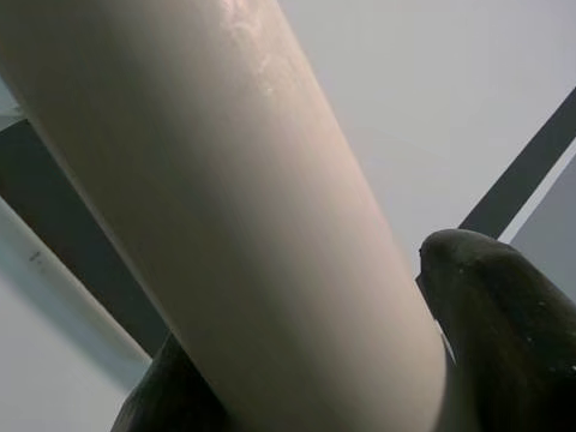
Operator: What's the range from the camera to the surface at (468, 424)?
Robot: 6.3 cm.
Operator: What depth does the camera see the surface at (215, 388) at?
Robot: 6.2 cm.
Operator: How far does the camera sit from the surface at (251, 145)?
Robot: 5.5 cm.
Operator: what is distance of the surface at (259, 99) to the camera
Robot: 5.5 cm.
